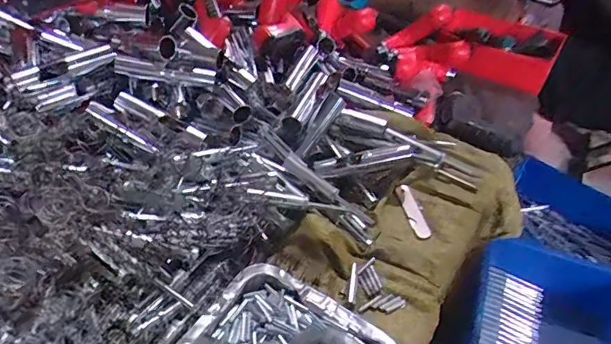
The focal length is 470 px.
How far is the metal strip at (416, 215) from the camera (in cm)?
59.1
